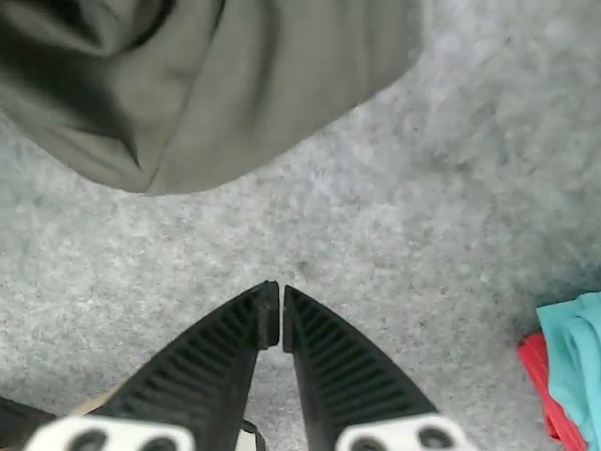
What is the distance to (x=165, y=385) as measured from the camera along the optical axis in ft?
0.287

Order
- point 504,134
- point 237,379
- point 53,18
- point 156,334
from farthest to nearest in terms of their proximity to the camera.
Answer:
point 156,334 > point 504,134 > point 53,18 > point 237,379

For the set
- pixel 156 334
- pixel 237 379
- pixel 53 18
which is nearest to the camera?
pixel 237 379

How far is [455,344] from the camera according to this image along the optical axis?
0.727 feet

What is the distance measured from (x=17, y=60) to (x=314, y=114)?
114 millimetres

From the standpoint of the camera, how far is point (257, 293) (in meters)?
0.126

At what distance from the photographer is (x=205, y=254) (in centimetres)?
20.1

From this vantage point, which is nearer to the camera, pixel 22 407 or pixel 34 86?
pixel 34 86

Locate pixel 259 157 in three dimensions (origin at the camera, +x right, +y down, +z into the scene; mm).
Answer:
(-21, -29, 181)

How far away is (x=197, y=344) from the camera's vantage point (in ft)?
0.333

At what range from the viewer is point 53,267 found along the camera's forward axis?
0.204 m

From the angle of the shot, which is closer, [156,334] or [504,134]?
[504,134]

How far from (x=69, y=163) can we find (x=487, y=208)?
18.2 cm

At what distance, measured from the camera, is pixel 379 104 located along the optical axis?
17.2cm

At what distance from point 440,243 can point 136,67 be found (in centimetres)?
15.0

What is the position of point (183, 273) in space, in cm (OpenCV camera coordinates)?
(-6.1, 2.3, 20.5)

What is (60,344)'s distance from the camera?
224 mm

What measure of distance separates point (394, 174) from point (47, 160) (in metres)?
0.150

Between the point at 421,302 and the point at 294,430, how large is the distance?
110 mm

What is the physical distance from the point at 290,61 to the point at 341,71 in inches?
0.80

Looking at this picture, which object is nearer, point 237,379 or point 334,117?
point 237,379

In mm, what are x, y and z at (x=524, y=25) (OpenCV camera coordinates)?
(81, -75, 160)

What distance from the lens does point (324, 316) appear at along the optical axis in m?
0.118
